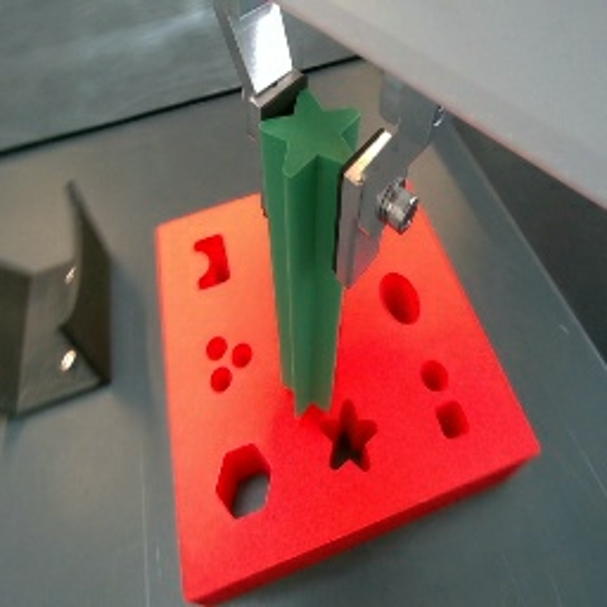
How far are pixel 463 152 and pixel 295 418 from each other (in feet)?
1.058

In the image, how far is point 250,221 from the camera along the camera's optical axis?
1.075 ft

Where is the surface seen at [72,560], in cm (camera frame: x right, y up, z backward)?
(-16.0, -13.8, -26.2)

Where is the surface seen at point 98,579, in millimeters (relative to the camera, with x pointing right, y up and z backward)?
(-139, -145, -256)

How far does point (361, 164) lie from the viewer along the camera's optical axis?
10.7 centimetres

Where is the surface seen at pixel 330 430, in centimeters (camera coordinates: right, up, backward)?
(2.3, -6.6, -25.4)

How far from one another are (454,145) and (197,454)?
378 mm

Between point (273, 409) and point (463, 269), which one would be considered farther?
point (463, 269)

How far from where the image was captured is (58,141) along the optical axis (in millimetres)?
473

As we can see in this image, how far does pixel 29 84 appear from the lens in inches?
18.08

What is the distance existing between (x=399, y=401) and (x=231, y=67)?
0.407m

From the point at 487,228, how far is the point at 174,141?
0.371 metres

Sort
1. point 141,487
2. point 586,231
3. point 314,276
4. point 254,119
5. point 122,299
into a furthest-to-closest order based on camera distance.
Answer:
point 122,299, point 586,231, point 141,487, point 314,276, point 254,119

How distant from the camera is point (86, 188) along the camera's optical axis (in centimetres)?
43.1

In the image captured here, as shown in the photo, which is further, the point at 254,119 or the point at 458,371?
the point at 458,371

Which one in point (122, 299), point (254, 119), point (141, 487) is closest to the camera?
point (254, 119)

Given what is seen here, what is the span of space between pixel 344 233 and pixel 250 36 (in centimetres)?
5.7

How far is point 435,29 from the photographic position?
68 mm

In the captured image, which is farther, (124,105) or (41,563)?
(124,105)

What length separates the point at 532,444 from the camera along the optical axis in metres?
0.234

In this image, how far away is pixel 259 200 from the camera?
0.339 meters

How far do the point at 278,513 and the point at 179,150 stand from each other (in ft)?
1.169

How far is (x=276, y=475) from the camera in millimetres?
233
